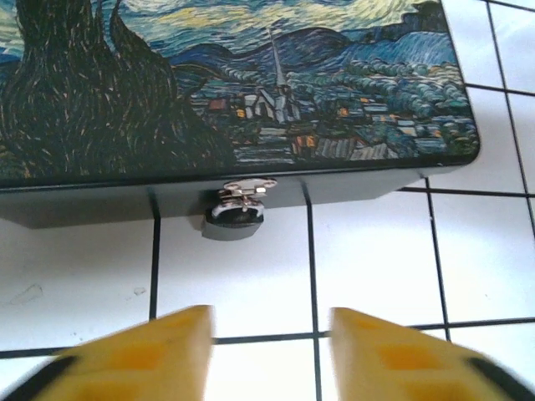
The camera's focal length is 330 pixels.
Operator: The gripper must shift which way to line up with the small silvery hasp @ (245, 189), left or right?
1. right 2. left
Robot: 2.
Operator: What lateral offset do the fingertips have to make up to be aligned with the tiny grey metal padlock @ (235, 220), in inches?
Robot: Left by 0.7 in
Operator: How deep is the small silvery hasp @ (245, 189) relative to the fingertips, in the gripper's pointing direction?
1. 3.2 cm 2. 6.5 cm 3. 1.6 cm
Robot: 2.
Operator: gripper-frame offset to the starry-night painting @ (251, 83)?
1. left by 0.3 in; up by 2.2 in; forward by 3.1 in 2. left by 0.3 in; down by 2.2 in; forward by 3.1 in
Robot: 1.
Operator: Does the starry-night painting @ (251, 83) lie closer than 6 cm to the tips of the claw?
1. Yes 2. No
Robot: 2.
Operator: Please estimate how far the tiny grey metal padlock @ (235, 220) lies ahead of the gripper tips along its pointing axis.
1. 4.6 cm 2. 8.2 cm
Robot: 2.
